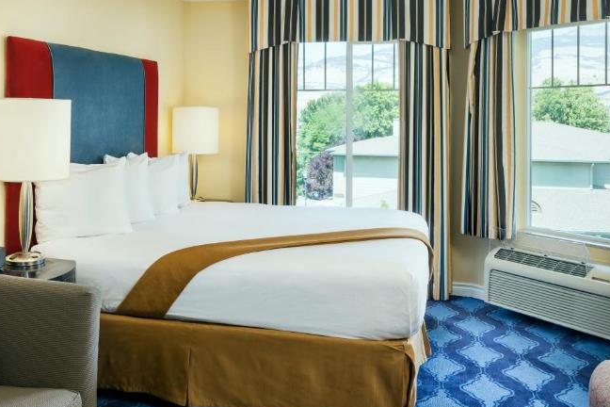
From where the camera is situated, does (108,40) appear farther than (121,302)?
Yes

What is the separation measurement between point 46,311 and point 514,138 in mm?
3865

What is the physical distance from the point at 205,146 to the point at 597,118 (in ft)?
9.37

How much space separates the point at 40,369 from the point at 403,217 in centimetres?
268

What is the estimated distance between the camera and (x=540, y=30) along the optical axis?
4.94 meters

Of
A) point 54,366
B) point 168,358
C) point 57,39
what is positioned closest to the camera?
point 54,366

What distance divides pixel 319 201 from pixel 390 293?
9.51 ft

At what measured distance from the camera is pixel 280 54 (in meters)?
5.50

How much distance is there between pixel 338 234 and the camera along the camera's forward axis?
11.5 ft

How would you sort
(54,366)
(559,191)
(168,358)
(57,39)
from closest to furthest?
1. (54,366)
2. (168,358)
3. (57,39)
4. (559,191)

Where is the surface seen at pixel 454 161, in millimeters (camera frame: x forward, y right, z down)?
(5493, 1210, -341)

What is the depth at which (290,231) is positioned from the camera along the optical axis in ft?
12.2

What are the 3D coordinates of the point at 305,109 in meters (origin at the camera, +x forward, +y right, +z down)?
(5.65, 0.00, -0.80)

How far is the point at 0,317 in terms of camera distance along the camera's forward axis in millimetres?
2173

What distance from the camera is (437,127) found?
17.4ft

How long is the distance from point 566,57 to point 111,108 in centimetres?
320

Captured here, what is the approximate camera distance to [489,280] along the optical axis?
4960 millimetres

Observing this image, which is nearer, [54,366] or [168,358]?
[54,366]

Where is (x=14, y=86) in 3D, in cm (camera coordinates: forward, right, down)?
(343, -158, -64)

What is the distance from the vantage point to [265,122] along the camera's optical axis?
18.2 ft

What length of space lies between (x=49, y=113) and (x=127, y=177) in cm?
101

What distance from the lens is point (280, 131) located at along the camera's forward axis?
554 cm

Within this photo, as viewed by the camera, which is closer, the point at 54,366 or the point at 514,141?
the point at 54,366
